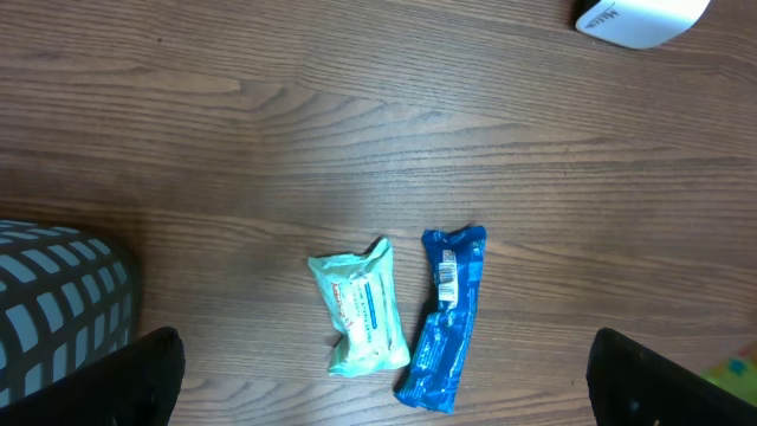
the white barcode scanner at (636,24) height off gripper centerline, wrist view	0.075 meters up
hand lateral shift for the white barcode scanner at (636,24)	0.230 meters to the right
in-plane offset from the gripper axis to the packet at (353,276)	0.025 meters to the left / 0.131 meters down
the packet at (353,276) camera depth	0.348 meters
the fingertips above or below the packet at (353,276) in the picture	below
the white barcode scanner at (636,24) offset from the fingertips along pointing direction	0.312 meters
